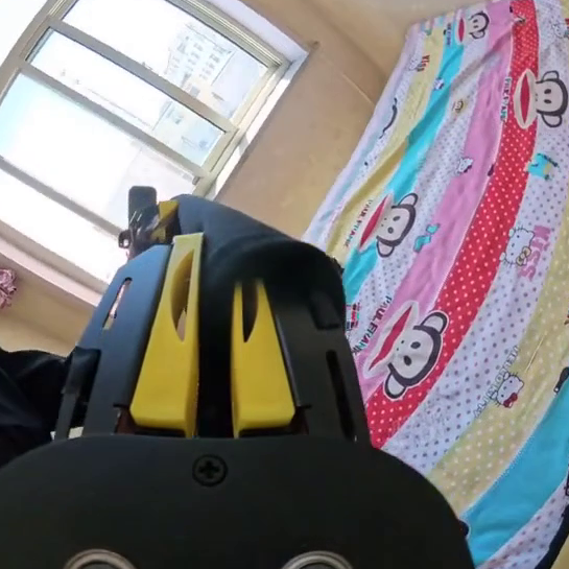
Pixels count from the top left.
If I'm looking through this camera, how far away is the spot at (271,142)? Answer: 1.236 m
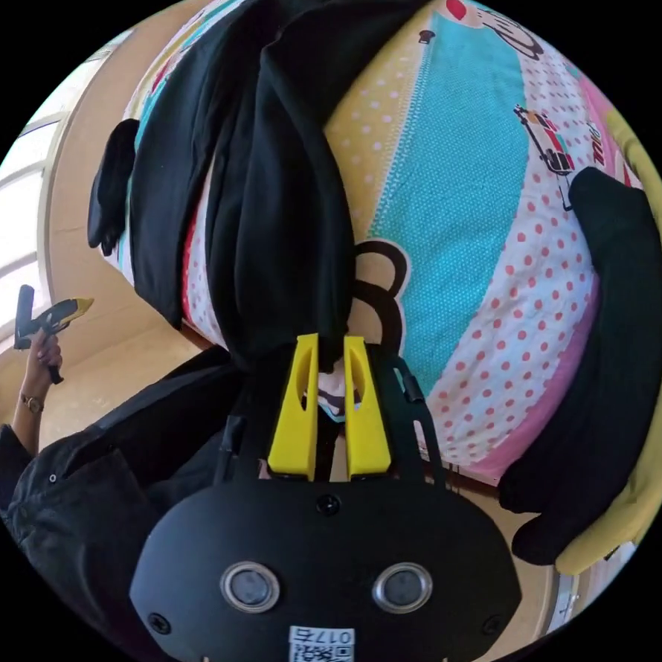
If I'm looking through this camera, how far away is the pants at (268,195)? Answer: 0.136 m
